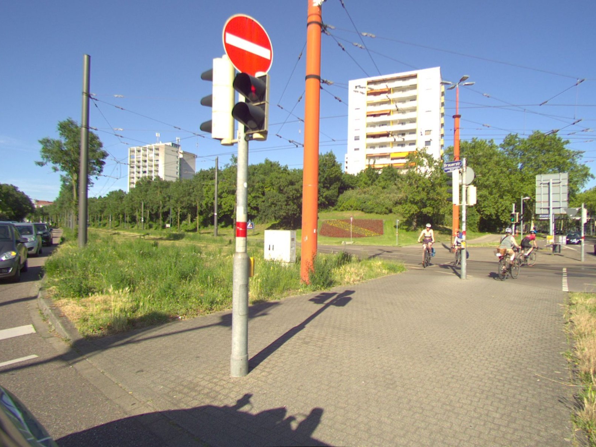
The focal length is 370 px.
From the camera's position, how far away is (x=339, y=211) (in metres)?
60.8

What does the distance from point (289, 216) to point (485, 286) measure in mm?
53179

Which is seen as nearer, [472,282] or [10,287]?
[10,287]

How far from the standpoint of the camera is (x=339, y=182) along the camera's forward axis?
60360 millimetres

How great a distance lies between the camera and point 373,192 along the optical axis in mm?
60619

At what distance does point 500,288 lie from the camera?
9195 millimetres

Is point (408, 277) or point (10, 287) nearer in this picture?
point (10, 287)

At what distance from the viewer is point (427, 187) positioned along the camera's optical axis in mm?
49228

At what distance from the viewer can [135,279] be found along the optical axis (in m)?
8.21

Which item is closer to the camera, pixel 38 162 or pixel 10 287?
pixel 10 287

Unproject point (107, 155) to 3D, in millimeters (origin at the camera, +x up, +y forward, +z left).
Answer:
(4685, 26743, 13478)

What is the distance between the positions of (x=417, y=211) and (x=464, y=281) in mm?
39196

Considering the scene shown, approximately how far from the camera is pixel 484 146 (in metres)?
74.9

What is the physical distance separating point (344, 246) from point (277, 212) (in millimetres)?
36836

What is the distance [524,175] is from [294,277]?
72054mm

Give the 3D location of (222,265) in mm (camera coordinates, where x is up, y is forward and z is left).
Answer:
(-1344, 12327, 2485)

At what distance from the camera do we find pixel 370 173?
67499 mm

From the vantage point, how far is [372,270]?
12525 mm

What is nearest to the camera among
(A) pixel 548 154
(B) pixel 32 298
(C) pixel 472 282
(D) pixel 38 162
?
(B) pixel 32 298

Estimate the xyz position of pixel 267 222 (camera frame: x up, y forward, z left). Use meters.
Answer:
(0.17, 63.58, 5.14)

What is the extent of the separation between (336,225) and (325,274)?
4559 cm

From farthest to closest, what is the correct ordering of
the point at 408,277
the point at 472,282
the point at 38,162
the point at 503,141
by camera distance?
the point at 503,141 → the point at 38,162 → the point at 408,277 → the point at 472,282

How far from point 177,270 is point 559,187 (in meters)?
32.8
